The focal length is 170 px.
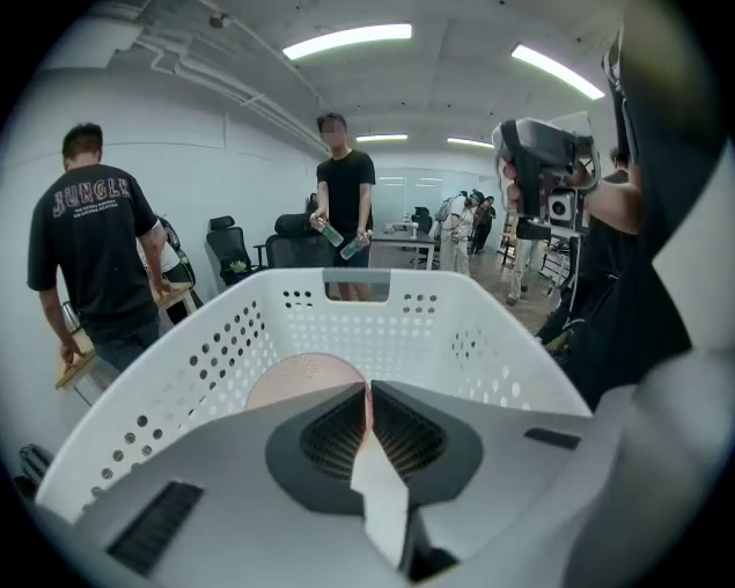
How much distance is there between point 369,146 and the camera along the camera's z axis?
420.4cm

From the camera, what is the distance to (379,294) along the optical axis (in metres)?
2.40

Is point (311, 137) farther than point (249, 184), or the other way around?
point (311, 137)

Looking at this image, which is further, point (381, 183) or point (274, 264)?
point (381, 183)

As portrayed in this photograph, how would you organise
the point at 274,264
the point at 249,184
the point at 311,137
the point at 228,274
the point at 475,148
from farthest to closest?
the point at 475,148, the point at 311,137, the point at 249,184, the point at 228,274, the point at 274,264

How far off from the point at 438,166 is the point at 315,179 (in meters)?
3.46

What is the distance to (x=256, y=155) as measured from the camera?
2.11 metres

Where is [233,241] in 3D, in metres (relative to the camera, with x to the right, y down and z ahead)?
(-1.767, -0.699, 1.921)

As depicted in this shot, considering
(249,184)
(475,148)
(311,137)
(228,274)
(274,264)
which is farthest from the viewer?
(475,148)

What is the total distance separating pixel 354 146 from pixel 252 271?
478.8 cm

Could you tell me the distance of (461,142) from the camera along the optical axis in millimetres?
3672

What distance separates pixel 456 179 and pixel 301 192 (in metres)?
4.25

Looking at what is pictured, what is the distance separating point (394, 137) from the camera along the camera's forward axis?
3208 mm

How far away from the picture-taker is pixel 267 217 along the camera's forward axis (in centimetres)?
270.0

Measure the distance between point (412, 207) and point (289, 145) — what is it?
358.0 cm

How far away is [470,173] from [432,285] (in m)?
5.85

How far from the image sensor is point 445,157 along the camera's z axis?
4.02 m

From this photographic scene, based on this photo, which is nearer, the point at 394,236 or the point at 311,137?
the point at 394,236

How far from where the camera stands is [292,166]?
3052mm

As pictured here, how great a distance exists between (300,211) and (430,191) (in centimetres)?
362.3

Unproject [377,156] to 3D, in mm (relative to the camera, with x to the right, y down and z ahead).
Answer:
(303, -3992, 4314)

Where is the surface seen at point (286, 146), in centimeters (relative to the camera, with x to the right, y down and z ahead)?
(-163.2, -299.1, 272.2)

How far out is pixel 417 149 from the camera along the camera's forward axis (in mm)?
4057
